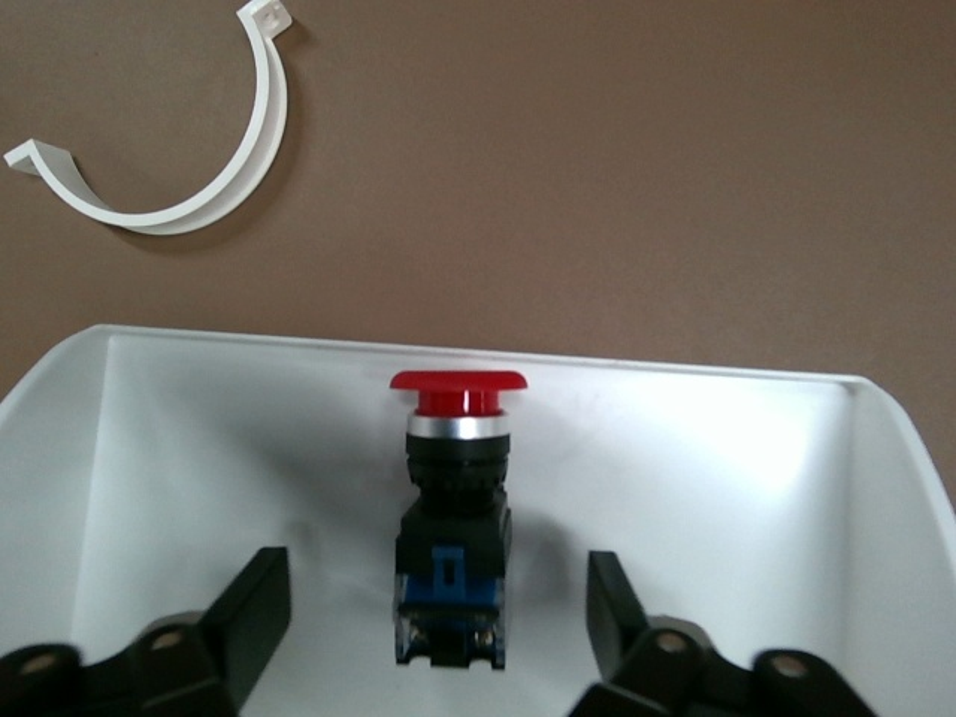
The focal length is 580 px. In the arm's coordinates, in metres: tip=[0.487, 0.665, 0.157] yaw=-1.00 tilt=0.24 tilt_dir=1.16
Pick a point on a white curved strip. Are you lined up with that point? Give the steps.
White curved strip: at (51, 160)
Where the gripper would land: (443, 571)
Error right in the image ≈ -0.272 m
Error up in the image ≈ 0.203 m
Image right, in the arm's axes = (cos(yaw), sin(yaw)) = (cos(-1.00), sin(-1.00)) = (0.540, -0.841)
Image up, in the arm's axes = (-sin(yaw), cos(yaw)) = (0.841, 0.540)
Move = error right * image right + error up * image up = -0.272 * (0.540, -0.841) + 0.203 * (0.841, 0.540) = (0.024, 0.338) m
Goal = tip + move = (0.487, 0.665) + (0.024, 0.338) = (0.511, 1.003) m
Distance to move = sqrt(0.024^2 + 0.338^2) = 0.339 m
Lined up (within 0.02 m)? 0.339 >= 0.02, so no
